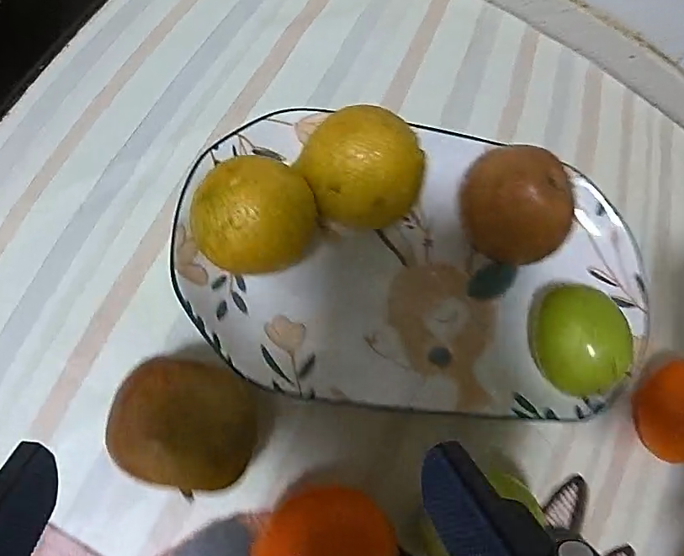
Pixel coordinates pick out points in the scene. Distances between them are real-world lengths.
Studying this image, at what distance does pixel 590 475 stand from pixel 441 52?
30.3 centimetres

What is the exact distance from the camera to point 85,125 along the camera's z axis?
0.288 metres

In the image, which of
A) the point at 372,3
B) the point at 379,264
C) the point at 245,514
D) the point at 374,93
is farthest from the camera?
the point at 372,3

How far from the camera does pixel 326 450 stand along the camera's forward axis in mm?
251

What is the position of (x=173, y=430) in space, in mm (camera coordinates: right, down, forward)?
(-63, 58, 184)

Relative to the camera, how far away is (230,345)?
0.773 feet

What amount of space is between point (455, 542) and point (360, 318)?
17.5 cm

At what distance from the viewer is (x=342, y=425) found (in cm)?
25.7

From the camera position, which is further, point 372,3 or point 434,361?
point 372,3

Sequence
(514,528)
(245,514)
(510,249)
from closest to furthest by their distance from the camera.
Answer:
1. (514,528)
2. (245,514)
3. (510,249)

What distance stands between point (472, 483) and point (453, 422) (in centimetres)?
17.4

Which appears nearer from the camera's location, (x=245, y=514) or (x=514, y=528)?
(x=514, y=528)

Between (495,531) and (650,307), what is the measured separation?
30.4cm

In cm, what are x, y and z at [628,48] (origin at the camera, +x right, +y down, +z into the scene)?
(25.2, -19.1, 36.0)

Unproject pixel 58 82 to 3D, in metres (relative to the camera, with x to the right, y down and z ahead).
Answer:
(-0.186, -0.137, 0.296)

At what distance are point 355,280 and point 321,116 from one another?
3.74 inches

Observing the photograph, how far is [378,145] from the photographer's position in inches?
9.26

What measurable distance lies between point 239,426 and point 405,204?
0.424ft

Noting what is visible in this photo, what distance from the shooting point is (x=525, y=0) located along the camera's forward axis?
1.212 ft

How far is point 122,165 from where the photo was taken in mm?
283

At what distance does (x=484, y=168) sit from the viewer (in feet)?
0.837

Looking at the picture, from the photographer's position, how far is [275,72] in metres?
0.324
